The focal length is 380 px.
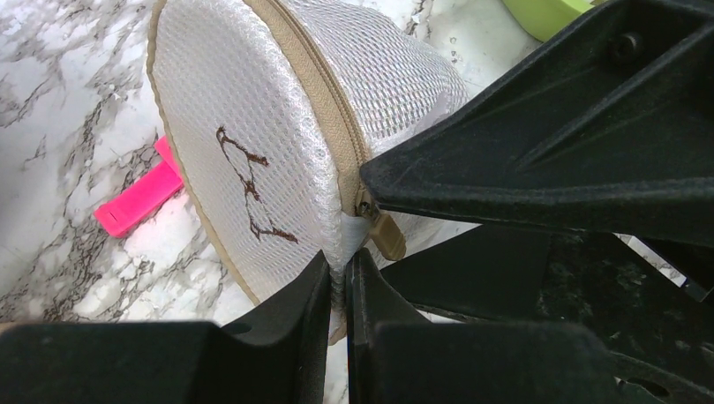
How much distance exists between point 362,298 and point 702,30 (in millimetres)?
92

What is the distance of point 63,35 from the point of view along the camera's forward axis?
32.4 cm

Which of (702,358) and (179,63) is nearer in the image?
(702,358)

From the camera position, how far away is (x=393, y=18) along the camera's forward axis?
13.07 inches

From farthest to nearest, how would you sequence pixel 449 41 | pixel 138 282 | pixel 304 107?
pixel 449 41 > pixel 138 282 > pixel 304 107

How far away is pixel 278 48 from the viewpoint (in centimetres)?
11.7

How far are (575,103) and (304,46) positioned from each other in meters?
0.08

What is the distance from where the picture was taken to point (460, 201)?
0.08m

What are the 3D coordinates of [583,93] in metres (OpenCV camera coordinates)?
(0.057, -0.027, 0.095)

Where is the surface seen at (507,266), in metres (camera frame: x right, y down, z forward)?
(0.049, 0.021, 0.123)

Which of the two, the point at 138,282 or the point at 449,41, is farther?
the point at 449,41

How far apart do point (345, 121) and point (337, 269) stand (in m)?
0.04

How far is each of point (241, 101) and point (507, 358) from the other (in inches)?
5.03

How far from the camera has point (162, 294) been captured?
298mm

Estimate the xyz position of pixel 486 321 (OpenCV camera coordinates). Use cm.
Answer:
(3.9, 3.6, 11.4)

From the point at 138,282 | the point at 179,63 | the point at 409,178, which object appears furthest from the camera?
the point at 138,282

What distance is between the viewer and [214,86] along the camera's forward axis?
148 mm

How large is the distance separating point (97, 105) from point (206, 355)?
0.36 metres

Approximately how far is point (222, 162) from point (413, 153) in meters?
0.10

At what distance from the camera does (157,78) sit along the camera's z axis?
18.0 centimetres

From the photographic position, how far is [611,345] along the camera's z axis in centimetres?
10.1

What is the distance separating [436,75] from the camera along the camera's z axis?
0.483 ft

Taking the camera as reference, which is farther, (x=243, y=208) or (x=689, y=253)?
(x=243, y=208)
